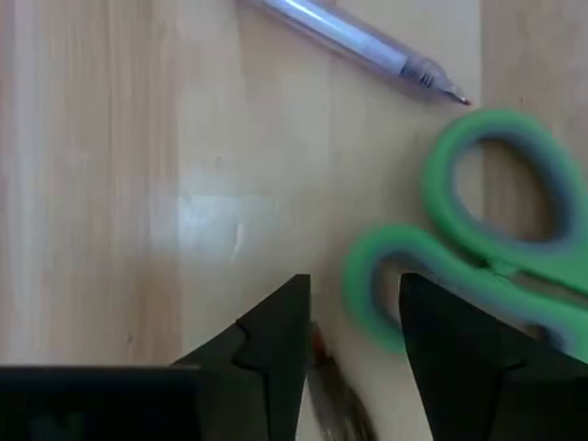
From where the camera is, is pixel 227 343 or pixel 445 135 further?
pixel 445 135

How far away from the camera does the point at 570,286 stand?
0.10 m

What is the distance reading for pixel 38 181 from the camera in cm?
11.2

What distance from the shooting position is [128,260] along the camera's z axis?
0.366 ft

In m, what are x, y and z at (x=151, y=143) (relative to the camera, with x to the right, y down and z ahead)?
(-0.039, -0.021, 0.111)

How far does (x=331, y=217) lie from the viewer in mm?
111

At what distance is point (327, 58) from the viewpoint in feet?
0.36

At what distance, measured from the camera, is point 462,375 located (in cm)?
6.8

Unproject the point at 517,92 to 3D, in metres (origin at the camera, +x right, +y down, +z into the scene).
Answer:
(0.065, -0.037, 0.110)

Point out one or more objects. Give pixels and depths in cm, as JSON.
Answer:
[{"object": "dark pencil", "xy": [332, 380], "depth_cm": 11.0}, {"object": "green-handled scissors", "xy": [504, 245], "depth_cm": 10.3}, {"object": "purple pen", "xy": [344, 36], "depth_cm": 10.7}]

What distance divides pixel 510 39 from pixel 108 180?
0.12m

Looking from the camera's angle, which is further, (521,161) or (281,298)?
(521,161)

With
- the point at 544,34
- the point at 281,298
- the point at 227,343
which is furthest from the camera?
the point at 544,34

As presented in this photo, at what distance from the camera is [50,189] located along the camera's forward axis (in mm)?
112

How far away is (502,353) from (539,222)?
65 mm

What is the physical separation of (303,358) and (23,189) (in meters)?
0.09

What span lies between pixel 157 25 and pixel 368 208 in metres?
0.08

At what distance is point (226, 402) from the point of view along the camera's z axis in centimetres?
4.1
